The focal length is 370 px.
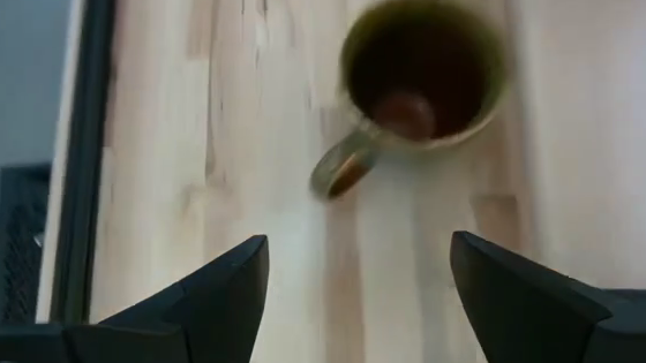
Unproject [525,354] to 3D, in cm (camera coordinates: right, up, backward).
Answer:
(4.0, -3.4, -7.3)

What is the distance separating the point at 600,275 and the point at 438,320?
134 millimetres

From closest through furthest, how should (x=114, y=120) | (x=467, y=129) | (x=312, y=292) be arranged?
(x=467, y=129) → (x=312, y=292) → (x=114, y=120)

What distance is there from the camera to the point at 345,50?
23.3 centimetres

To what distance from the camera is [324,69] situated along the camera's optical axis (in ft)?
1.127

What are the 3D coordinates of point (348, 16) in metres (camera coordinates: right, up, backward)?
(0.024, 0.156, -0.354)

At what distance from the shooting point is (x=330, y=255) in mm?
308

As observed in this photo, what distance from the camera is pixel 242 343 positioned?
83mm

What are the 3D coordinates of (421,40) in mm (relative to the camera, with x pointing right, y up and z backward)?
(70, 100, -265)

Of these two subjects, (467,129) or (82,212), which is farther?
(82,212)

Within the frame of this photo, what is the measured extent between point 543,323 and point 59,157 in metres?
0.380

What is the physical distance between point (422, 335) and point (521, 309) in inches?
9.51

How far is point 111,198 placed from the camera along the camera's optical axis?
328 millimetres

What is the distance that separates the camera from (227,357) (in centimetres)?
7.5

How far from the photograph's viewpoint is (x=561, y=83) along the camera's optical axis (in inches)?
12.92

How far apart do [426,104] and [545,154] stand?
0.109 m

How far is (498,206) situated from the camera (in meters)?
0.309

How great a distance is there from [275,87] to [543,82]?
0.240m

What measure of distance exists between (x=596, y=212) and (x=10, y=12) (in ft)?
6.234

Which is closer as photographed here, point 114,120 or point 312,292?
point 312,292

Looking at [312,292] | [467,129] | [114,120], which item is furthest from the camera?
[114,120]

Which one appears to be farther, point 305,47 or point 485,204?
point 305,47

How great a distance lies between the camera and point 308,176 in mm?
324
